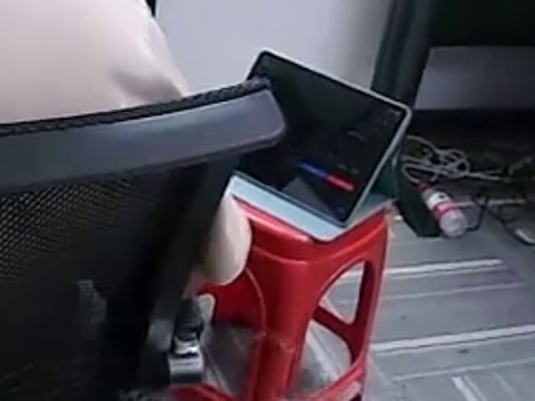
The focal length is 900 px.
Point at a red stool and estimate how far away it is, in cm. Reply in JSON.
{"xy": [276, 294], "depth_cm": 132.4}
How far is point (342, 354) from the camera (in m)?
1.798
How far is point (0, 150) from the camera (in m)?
0.436
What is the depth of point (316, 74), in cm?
137.3
